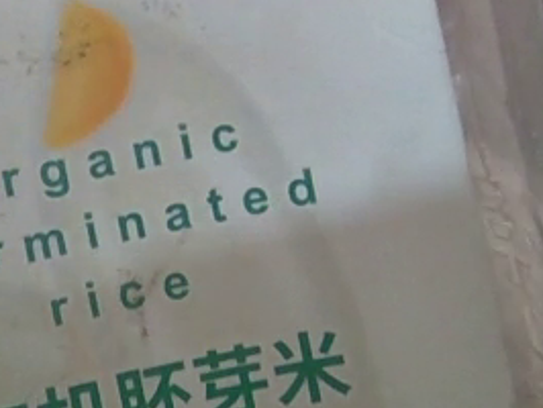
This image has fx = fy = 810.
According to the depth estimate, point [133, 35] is 0.067 meters from the camera.
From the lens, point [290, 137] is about 0.070 meters away.
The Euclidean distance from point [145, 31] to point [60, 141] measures 0.012 meters.
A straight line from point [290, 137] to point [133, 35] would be 0.016 meters long.
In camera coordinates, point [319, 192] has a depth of 0.070 meters.
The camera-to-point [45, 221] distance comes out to 0.065 meters.
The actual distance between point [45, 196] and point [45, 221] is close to 0.002 meters.
